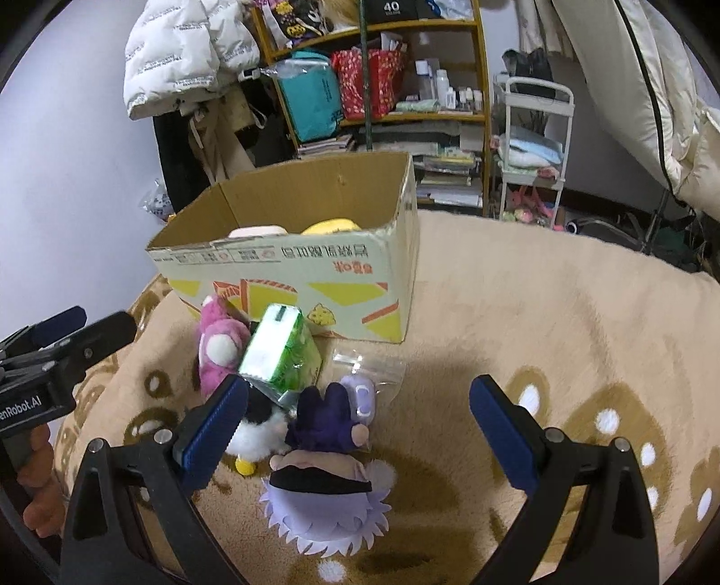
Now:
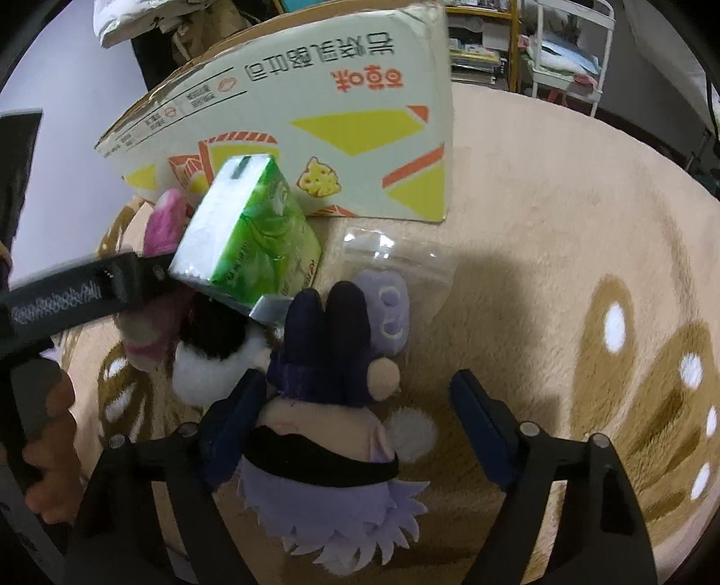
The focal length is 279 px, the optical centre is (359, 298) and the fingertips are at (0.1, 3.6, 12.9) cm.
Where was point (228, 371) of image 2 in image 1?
[260, 432]
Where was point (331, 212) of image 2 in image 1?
[328, 335]
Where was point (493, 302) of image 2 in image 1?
[433, 392]
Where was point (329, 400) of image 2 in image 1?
[328, 449]
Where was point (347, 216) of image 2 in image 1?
[339, 337]
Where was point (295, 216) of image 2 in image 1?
[309, 341]
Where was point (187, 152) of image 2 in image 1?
[230, 282]
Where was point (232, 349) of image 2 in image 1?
[264, 419]
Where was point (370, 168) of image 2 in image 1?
[354, 313]
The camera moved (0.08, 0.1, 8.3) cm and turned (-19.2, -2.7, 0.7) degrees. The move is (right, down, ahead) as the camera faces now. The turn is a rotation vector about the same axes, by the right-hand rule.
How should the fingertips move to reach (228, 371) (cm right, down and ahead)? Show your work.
In image 1: (260, 432)
Lens distortion: large, but it has little effect on this depth
Without the rotation = (260, 432) rotated by (19.2, 2.7, -0.7) degrees = (284, 329)
Disparity in x = 284 - 228 = 56 px
Pixels from centre = 284 - 359 = -75 px
Depth = (focal length * move right - pixels from centre * move ahead) / disparity = (279 * 0.08 - (-75) * 8.3) / 56 = (22.32 - (-622.5)) / 56 = 644.82 / 56 = 11.5 cm
Right of the camera: about -6.0 cm
Down from the camera: about 3.4 cm
From the fingertips = (right, down, depth) - fingertips = (-6.0, 3.4, 11.5) - (0.1, 3.6, 12.9) = (-6.1, -0.2, -1.4) cm
If I closed now, would that point be between the fingertips? no
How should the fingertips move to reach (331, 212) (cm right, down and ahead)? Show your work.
In image 1: (328, 335)
Lens distortion: too large to triangulate
Depth: about 15.6 cm
Right of the camera: about -1.6 cm
Down from the camera: about -5.0 cm
From the fingertips = (right, down, depth) - fingertips = (-1.6, -5.0, 15.6) - (0.1, 3.6, 12.9) = (-1.7, -8.6, 2.7) cm
If I closed now, would that point be between the fingertips? no
